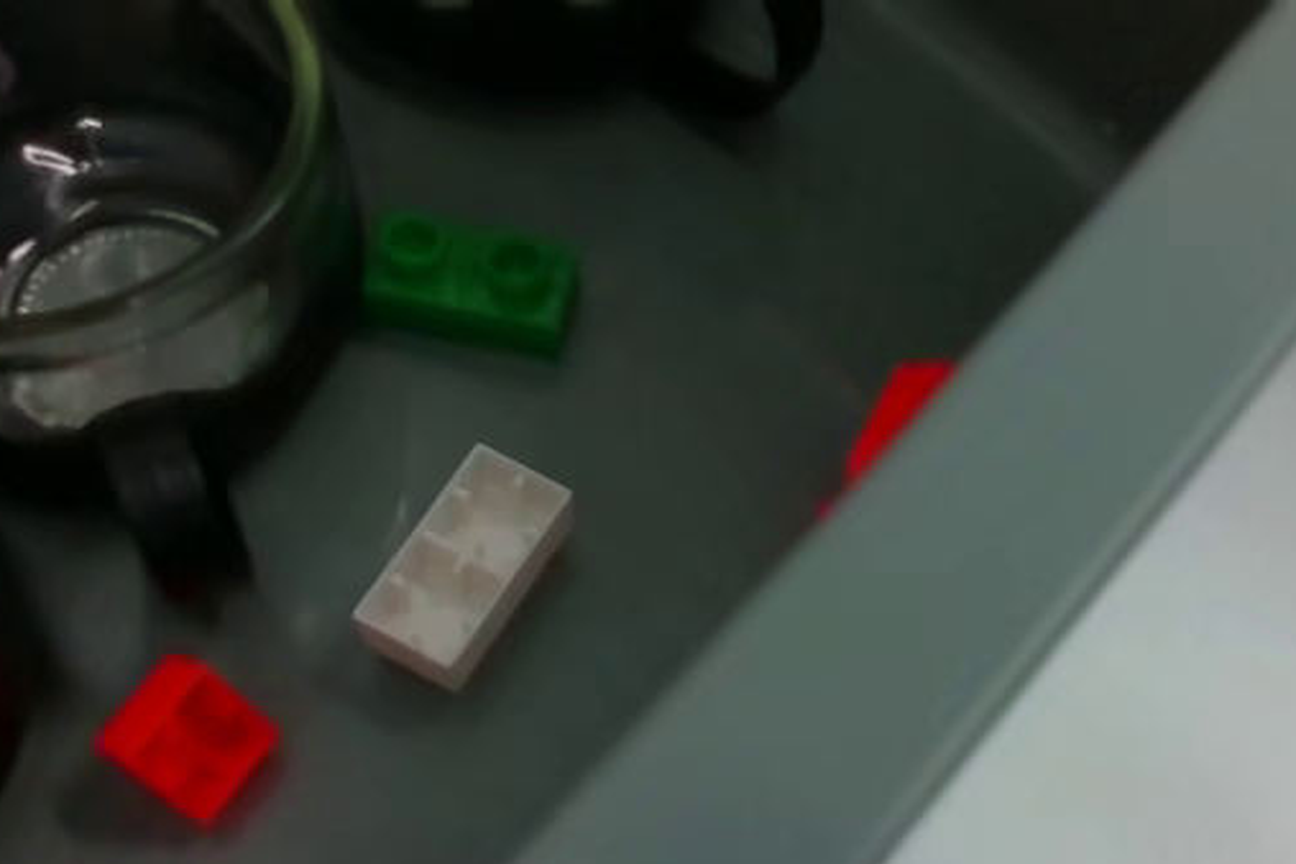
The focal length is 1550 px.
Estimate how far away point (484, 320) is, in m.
0.241
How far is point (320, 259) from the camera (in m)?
0.221
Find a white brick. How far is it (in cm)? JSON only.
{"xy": [466, 566], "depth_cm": 21.8}
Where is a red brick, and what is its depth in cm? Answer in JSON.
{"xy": [187, 737], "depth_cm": 20.4}
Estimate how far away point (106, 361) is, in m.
0.199
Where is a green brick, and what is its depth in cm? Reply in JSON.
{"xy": [471, 279], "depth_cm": 24.1}
